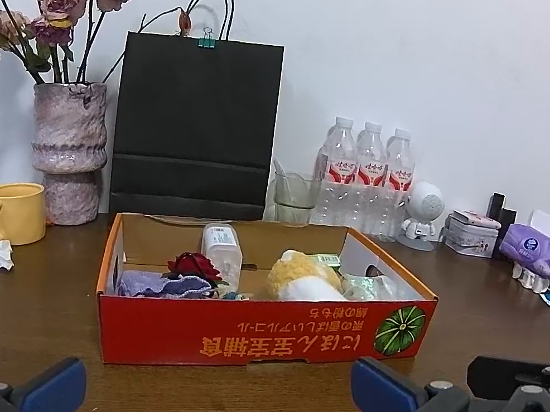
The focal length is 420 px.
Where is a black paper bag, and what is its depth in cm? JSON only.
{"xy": [198, 112], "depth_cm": 62.1}
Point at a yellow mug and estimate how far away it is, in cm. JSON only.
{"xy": [12, 213], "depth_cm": 55.1}
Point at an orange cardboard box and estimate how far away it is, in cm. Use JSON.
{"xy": [198, 331], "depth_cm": 34.6}
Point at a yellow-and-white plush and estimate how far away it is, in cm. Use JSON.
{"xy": [297, 276], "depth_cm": 42.0}
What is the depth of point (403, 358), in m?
0.400
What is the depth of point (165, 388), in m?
0.332
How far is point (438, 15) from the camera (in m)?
0.655
